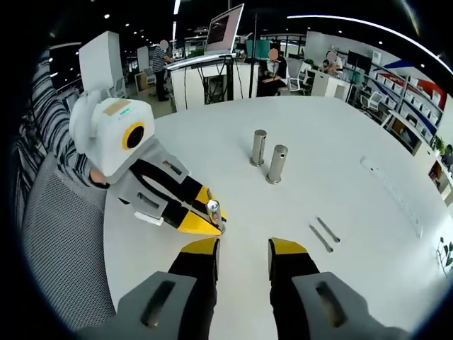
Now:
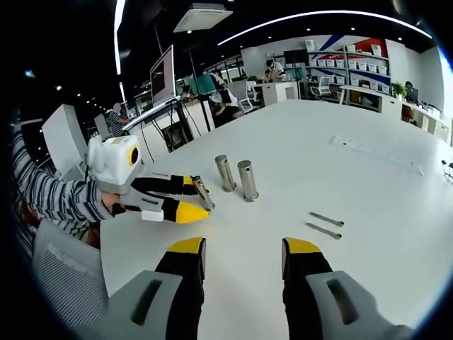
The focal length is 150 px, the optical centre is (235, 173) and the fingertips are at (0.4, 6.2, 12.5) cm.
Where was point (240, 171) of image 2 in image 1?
[274, 153]
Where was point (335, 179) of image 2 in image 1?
[350, 198]
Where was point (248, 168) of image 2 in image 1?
[283, 154]
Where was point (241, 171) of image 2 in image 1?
[275, 153]
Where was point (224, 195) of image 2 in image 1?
[248, 167]
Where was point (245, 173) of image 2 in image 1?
[278, 157]
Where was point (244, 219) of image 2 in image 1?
[260, 198]
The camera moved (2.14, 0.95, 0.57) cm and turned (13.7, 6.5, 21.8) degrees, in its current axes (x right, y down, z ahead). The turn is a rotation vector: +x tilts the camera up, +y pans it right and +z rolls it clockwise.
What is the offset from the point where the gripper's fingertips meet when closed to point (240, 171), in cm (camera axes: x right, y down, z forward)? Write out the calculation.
Same point in image 1: (274, 153)
Lens distortion: too large to triangulate
Estimated depth ≈ 20.9 cm
Right of the camera = (x - centre x) * depth / focal length = (240 - 235) * 20.9 / 150 = 0.7 cm
Down from the camera = (y - centre y) * depth / focal length = (171 - 173) * 20.9 / 150 = -0.3 cm
Offset = (right, down, depth) - fingertips = (0.7, -0.3, 20.9) - (0.4, 6.2, 12.5) = (0.3, -6.5, 8.4) cm
Between the fingers? no
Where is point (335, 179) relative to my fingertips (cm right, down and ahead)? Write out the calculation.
Same point in image 1: (350, 198)
Lens distortion: too large to triangulate
Estimated depth ≈ 22.5 cm
Right of the camera ≈ 18.0 cm
Down from the camera ≈ 1.2 cm
Offset = (right, down, depth) - fingertips = (18.0, 1.2, 22.5) - (0.4, 6.2, 12.5) = (17.6, -5.0, 10.0) cm
Between the fingers? no
